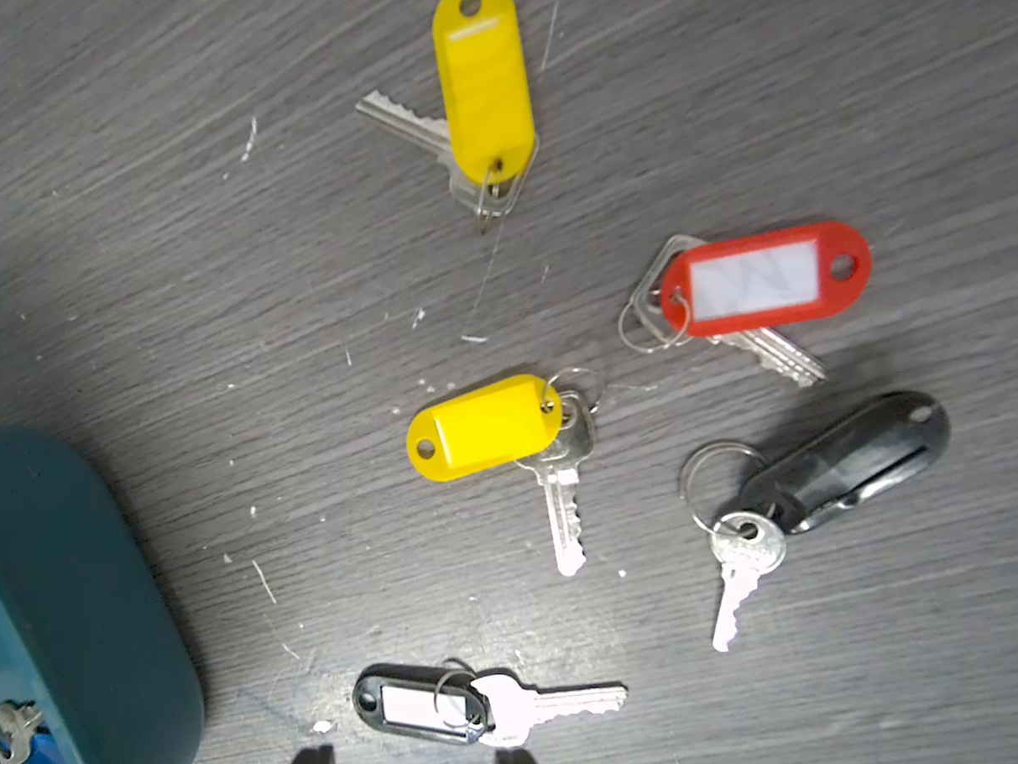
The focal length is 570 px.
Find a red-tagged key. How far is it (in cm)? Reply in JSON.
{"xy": [791, 275], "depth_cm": 14.4}
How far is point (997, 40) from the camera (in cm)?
12.7
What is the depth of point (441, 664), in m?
0.196
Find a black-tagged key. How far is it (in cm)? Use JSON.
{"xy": [881, 447], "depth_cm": 13.5}
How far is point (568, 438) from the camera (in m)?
0.167
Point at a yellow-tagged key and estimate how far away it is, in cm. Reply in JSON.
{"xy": [489, 426], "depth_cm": 17.0}
